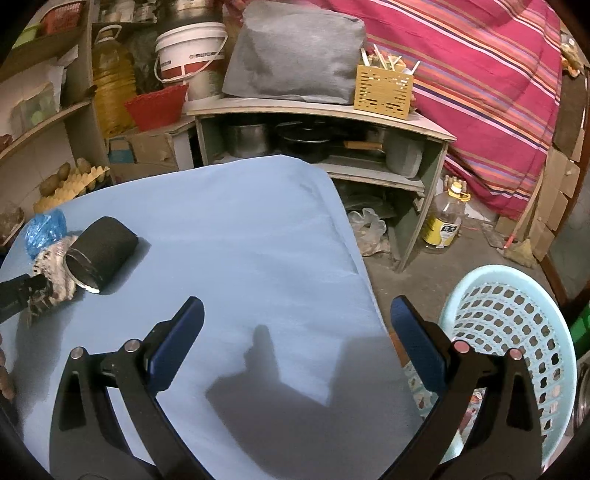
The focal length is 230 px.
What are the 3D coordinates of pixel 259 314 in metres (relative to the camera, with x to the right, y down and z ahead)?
(-0.028, 0.063, 0.171)

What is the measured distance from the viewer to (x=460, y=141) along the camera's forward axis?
30.19 inches

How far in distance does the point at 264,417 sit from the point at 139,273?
184 millimetres

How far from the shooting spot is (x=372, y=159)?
0.733m

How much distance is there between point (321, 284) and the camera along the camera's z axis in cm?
19.2

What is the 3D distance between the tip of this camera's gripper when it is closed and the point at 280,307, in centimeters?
5.3

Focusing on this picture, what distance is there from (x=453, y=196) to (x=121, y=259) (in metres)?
1.040

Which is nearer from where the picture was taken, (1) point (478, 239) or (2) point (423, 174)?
(2) point (423, 174)

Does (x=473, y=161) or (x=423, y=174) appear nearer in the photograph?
(x=423, y=174)

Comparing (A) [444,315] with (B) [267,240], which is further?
(B) [267,240]

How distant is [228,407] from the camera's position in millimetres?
114

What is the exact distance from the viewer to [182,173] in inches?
13.88

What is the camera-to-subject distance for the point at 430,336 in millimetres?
72

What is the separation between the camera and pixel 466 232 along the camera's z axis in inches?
41.70

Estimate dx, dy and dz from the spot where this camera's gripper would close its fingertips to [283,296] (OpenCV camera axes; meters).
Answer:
(-0.011, 0.014, 0.055)

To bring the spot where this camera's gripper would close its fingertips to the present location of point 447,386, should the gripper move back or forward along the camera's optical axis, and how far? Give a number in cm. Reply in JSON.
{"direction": "back", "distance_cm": 7.9}

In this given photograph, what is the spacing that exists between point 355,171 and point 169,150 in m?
0.562

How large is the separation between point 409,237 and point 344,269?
667 millimetres

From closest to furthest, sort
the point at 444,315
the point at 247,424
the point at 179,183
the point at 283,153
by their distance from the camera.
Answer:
1. the point at 247,424
2. the point at 444,315
3. the point at 179,183
4. the point at 283,153

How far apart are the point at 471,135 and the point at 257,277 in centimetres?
111.0

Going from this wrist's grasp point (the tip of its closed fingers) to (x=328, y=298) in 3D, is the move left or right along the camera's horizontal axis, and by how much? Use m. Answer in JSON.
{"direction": "right", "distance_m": 0.027}

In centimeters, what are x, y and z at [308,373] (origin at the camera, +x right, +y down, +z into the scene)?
(1.0, 9.4, 13.5)

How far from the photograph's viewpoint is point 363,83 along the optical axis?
492 mm

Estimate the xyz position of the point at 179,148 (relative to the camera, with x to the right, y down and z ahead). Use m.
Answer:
(-0.328, -0.247, 0.557)

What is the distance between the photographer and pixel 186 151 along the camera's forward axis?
60.9 centimetres

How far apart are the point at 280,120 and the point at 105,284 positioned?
0.716m

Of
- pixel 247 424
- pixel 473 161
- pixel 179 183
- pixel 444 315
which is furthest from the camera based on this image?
pixel 473 161
